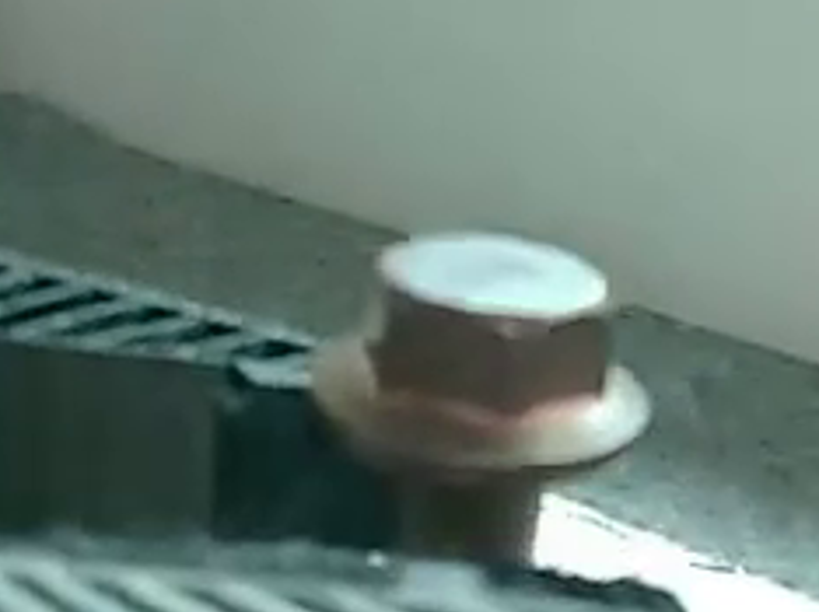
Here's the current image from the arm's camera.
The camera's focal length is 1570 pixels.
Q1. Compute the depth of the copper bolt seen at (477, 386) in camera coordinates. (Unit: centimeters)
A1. 9.6 cm

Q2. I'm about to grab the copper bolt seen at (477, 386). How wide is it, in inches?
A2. 0.7 in

